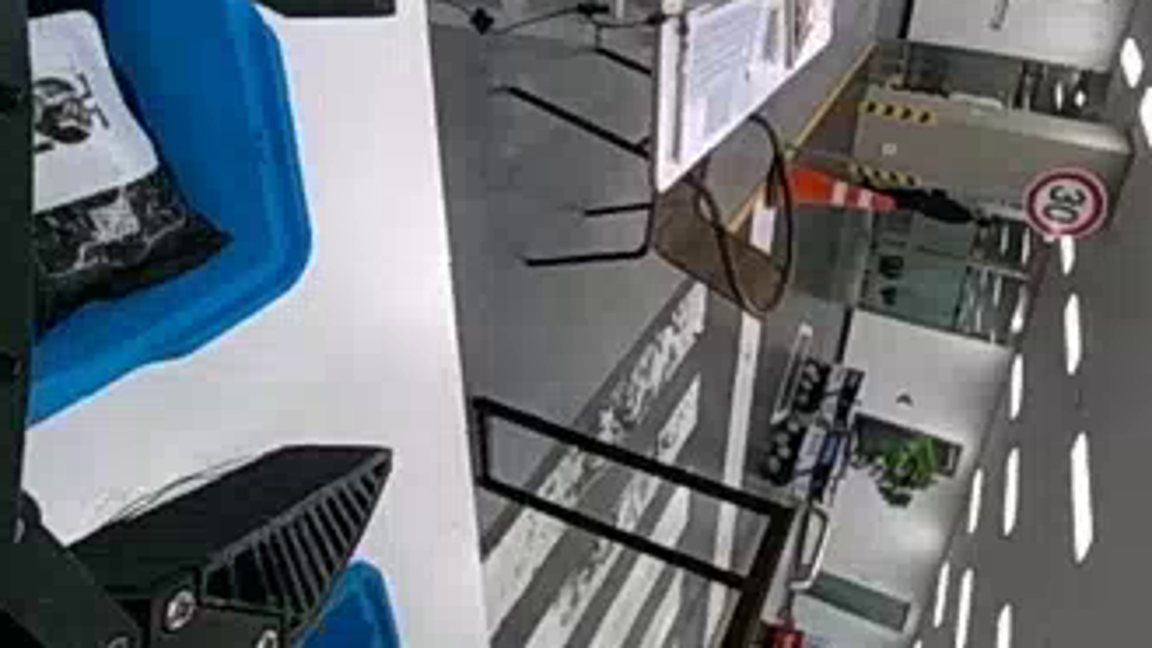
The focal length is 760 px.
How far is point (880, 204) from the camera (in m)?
5.108
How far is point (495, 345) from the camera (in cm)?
221.1
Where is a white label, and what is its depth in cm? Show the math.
Location: (92, 148)
Opposite edges: (41, 18), (98, 191)
Apparent size = √((98 - 41)² + (191 - 18)²) = 182 px
Real size ≈ 6.5 cm
Distance = focal length · real size / apparent size = 760 · 6.5 / 182 = 27.1 cm
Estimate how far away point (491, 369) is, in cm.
222.8
